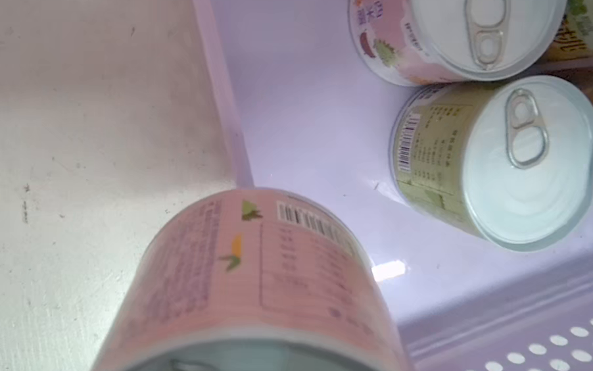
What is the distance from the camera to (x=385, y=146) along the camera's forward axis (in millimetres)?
256

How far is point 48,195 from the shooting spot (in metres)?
0.207

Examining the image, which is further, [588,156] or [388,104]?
[388,104]

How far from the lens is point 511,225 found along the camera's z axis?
21.5cm

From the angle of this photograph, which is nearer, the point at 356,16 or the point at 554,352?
the point at 356,16

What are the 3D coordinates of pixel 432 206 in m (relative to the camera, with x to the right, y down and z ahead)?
(0.068, 0.009, 0.234)

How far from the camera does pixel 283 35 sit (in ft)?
0.749

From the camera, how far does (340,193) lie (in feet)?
0.829

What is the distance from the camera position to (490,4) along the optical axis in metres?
0.193

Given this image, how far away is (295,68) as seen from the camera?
9.18 inches

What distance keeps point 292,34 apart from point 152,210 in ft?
0.370

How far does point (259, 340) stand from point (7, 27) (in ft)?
0.640

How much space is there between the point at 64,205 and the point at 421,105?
19.0cm

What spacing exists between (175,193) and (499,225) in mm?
155

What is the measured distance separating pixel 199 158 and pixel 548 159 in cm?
16.6

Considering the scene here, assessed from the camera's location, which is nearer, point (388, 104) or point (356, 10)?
point (356, 10)

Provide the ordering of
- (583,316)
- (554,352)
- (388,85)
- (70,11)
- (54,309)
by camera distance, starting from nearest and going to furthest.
(70,11) → (54,309) → (388,85) → (554,352) → (583,316)

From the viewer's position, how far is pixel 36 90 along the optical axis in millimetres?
197

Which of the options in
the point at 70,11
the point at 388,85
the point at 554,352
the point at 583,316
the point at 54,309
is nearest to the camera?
the point at 70,11

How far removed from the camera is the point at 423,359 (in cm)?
28.5

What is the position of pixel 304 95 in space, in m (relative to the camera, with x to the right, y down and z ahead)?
(0.003, -0.046, 0.237)

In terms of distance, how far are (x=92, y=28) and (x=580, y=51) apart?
0.237 m

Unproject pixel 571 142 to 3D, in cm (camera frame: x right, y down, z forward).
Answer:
(12.5, -2.0, 21.7)
